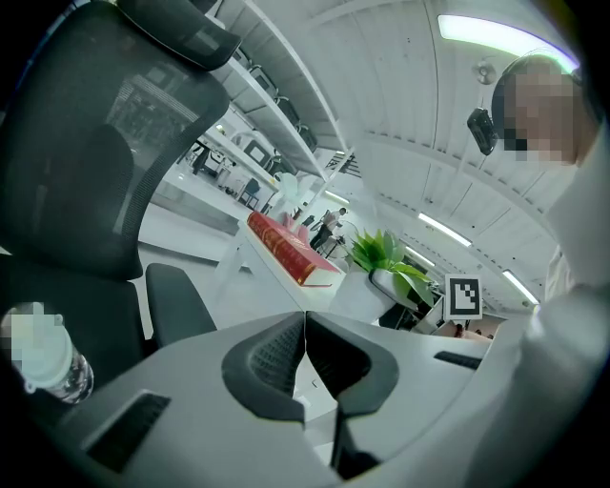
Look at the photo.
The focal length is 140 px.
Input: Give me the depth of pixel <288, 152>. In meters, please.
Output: 1.54 metres.
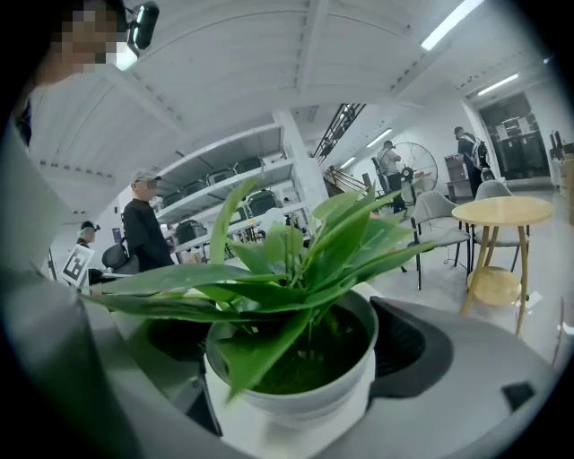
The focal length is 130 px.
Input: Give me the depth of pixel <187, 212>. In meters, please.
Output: 1.52 metres.
